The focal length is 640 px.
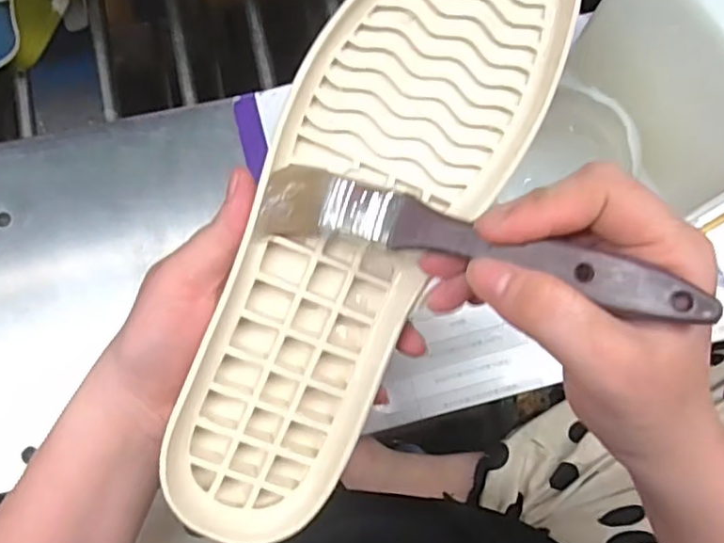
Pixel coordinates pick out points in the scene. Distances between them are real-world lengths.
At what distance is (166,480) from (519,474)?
0.332m

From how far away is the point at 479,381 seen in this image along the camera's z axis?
41.9 centimetres

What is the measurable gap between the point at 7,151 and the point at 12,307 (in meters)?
0.114

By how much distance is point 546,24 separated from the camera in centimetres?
29.0

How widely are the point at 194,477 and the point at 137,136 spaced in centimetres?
26.0

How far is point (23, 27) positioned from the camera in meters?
0.470

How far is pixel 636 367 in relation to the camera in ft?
0.688

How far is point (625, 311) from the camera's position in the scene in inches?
8.57

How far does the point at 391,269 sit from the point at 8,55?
1.180ft

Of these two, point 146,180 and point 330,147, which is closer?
point 330,147

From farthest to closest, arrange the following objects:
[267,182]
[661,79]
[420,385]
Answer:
[420,385] → [661,79] → [267,182]

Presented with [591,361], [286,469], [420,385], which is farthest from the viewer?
[420,385]

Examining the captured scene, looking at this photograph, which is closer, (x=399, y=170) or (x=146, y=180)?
(x=399, y=170)

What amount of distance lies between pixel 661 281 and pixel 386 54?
0.152 meters

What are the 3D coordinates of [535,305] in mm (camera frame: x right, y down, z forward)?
(58, 11, 213)

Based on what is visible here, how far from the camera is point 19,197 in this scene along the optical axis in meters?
0.440

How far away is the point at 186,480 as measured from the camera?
28.8 cm

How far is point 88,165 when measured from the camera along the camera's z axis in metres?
0.448

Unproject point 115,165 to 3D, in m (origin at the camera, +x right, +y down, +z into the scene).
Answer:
(-0.174, -0.075, 0.447)

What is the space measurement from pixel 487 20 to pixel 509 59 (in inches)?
0.80

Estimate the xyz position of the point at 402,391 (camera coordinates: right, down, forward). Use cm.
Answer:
(2.7, 7.8, 41.8)

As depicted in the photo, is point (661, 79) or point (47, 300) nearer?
point (661, 79)

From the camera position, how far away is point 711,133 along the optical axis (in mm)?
352
